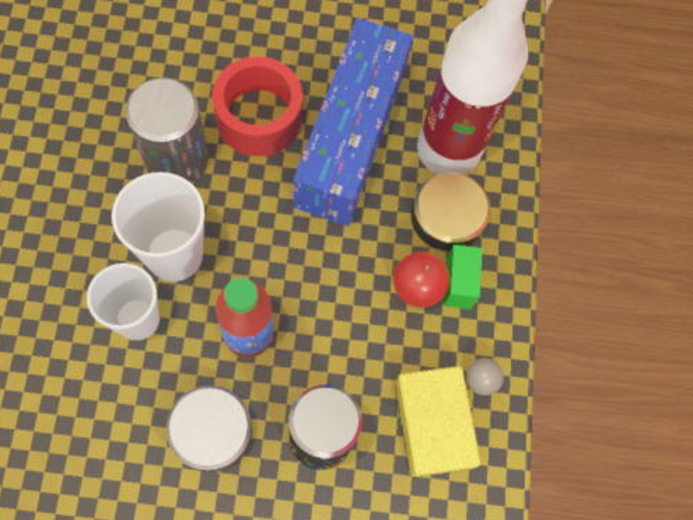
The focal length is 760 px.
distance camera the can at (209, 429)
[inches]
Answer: 29.4 inches
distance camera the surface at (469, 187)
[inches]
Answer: 34.0 inches
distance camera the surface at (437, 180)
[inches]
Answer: 34.0 inches
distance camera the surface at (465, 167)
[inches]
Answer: 35.0 inches
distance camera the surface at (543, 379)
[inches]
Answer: 63.5 inches
